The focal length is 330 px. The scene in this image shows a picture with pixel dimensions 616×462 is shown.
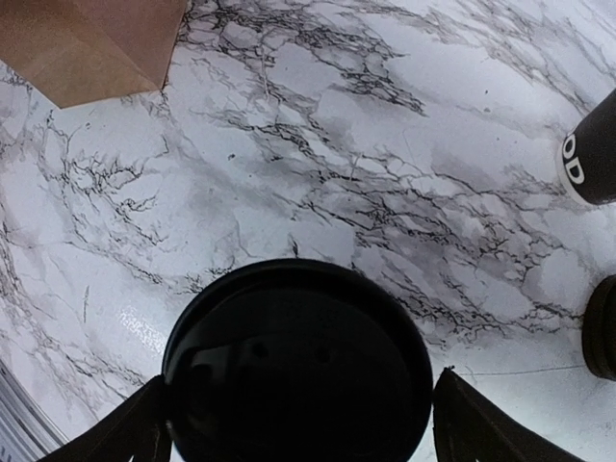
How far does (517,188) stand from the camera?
0.211 metres

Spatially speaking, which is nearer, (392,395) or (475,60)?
(392,395)

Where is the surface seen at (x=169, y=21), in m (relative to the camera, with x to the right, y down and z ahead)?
(-0.113, -0.180, 0.236)

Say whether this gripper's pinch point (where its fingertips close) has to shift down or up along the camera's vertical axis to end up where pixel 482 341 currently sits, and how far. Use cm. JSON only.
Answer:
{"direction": "down", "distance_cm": 2.5}

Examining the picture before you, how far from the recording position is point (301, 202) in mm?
218

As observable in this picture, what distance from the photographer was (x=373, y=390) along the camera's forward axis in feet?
0.271

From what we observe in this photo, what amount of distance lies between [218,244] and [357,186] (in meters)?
0.100

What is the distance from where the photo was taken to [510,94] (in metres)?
0.224

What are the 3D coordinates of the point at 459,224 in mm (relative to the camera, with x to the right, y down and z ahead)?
(109, -2, 209)

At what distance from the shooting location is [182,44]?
0.249 metres

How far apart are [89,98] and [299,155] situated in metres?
0.199

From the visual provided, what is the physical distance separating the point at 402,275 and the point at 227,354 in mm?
148

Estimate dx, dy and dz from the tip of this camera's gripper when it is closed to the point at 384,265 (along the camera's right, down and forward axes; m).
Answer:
(0.053, -0.028, 0.114)

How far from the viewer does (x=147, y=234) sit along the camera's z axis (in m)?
0.220

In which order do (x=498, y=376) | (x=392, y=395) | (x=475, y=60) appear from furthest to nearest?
(x=475, y=60) → (x=498, y=376) → (x=392, y=395)

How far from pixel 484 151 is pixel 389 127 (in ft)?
0.248

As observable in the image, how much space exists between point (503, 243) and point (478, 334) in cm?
6.6

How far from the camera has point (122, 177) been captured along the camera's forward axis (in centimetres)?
23.0

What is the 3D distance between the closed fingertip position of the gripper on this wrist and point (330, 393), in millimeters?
15

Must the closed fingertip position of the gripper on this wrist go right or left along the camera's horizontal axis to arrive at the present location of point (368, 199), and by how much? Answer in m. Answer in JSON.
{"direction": "right", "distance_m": 0.044}

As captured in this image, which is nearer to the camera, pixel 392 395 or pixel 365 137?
pixel 392 395

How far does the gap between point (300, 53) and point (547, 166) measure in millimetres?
218

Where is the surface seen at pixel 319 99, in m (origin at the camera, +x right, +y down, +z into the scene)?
(0.014, -0.094, 0.230)

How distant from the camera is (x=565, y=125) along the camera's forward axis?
0.217 metres

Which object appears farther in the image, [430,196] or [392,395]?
[430,196]

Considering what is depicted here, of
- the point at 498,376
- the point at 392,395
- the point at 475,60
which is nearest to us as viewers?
the point at 392,395

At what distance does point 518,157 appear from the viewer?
215 millimetres
